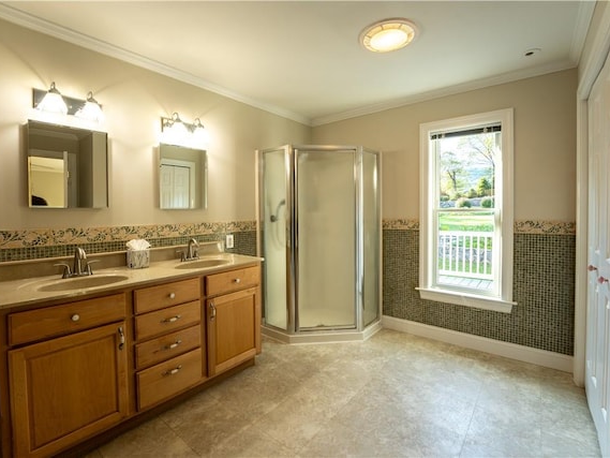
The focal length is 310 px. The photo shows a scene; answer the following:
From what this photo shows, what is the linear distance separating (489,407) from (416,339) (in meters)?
1.09

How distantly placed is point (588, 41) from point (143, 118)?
119 inches

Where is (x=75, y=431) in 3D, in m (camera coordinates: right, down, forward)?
(-1.15, 1.01, 1.50)

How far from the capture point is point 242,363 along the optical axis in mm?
2453

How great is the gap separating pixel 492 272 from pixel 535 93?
1534mm

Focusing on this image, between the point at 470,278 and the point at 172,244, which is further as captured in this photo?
the point at 470,278

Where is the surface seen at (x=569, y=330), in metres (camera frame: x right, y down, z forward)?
(2.06, 0.79, 2.48)

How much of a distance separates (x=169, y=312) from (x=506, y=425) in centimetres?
211

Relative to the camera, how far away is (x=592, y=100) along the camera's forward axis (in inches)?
77.7

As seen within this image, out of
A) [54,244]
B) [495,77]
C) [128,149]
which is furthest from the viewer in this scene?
[495,77]

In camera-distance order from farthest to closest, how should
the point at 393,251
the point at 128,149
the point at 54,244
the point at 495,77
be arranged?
the point at 393,251 → the point at 495,77 → the point at 128,149 → the point at 54,244

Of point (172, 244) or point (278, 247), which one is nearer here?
point (172, 244)

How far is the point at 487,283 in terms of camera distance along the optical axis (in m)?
2.95

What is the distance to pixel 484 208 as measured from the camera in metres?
2.87

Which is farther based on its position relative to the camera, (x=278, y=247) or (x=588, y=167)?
(x=278, y=247)

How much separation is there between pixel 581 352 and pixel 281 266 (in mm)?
2403

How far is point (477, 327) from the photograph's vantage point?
9.47 feet

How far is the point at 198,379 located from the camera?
2.05 m

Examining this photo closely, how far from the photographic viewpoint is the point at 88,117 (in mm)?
2014

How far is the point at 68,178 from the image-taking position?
193cm

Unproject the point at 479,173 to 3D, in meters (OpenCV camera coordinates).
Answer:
(1.60, -0.51, 2.90)

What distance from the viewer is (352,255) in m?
3.19

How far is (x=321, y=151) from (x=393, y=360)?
2023 mm
